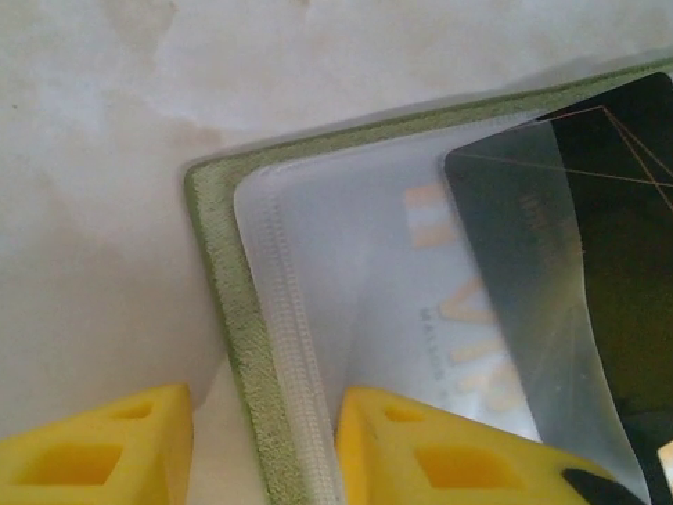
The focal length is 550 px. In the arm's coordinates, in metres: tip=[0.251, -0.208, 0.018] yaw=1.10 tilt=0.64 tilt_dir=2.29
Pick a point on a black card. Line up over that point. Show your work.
Black card: at (633, 266)
Going straight down, the gripper lands at: (258, 405)
Error right in the image ≈ 0.072 m
Error up in the image ≈ 0.026 m
Image right, in the arm's axes = (cos(yaw), sin(yaw)) = (cos(1.10), sin(1.10)) = (0.454, 0.891)
Image up, in the arm's axes = (-sin(yaw), cos(yaw)) = (-0.891, 0.454)
Move = error right × image right + error up × image up = 0.072 × (0.454, 0.891) + 0.026 × (-0.891, 0.454) = (0.010, 0.076) m
New position = tip + move = (0.251, -0.208) + (0.010, 0.076) = (0.261, -0.132) m
Distance to move = √(0.010² + 0.076²) = 0.077 m
Lined up before the move (within 0.02 m)? 0.077 ≥ 0.02, so no
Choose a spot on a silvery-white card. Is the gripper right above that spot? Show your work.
Silvery-white card: at (453, 321)
Going straight down, the gripper lands at: (258, 405)
Error right in the image ≈ 0.038 m
Error up in the image ≈ 0.015 m
Image right, in the arm's axes = (cos(yaw), sin(yaw)) = (cos(1.10), sin(1.10)) = (0.454, 0.891)
Image up, in the arm's axes = (-sin(yaw), cos(yaw)) = (-0.891, 0.454)
Move = error right × image right + error up × image up = 0.038 × (0.454, 0.891) + 0.015 × (-0.891, 0.454) = (0.004, 0.041) m
New position = tip + move = (0.251, -0.208) + (0.004, 0.041) = (0.255, -0.167) m
Distance to move = √(0.004² + 0.041²) = 0.041 m
Lined up (within 0.02 m)? 0.041 ≥ 0.02, so no
